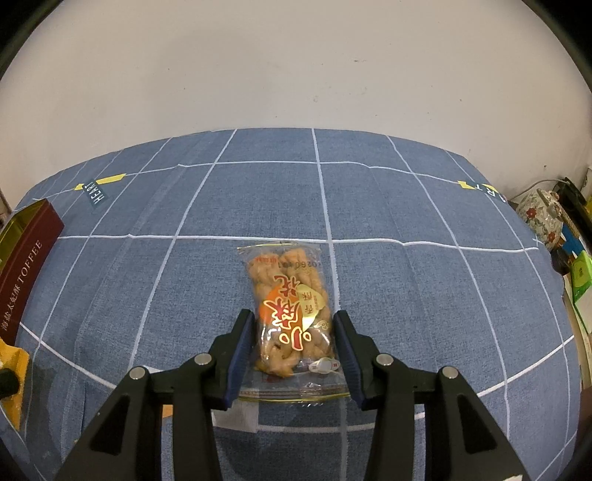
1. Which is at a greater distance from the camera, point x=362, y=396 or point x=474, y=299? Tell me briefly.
Of point x=362, y=396 and point x=474, y=299, the one sitting further away is point x=474, y=299.
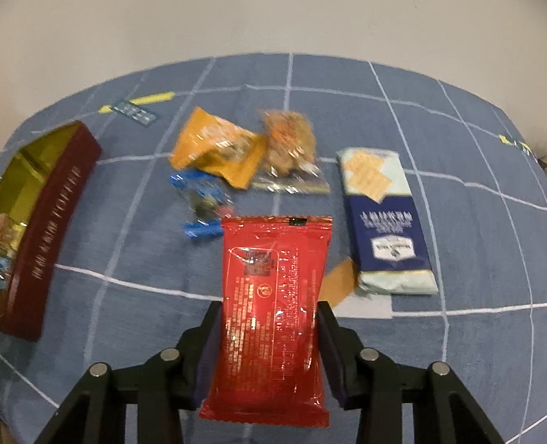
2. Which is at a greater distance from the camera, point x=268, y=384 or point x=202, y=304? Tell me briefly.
Of point x=268, y=384 and point x=202, y=304, the one sitting further away is point x=202, y=304.
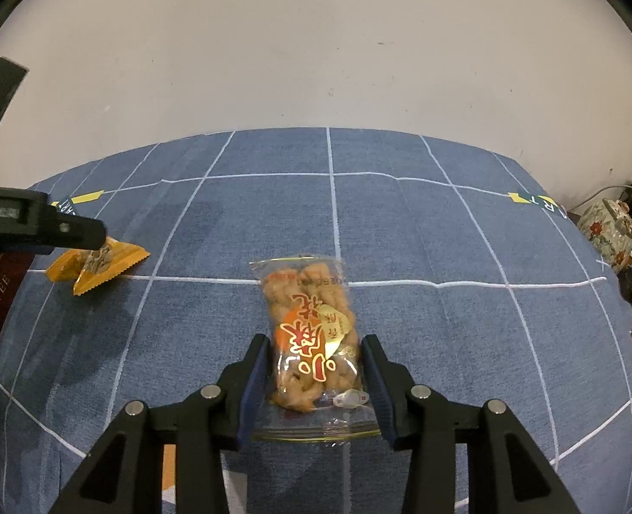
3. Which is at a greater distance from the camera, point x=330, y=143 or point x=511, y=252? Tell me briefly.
Of point x=330, y=143 and point x=511, y=252, the one sitting further away is point x=330, y=143.
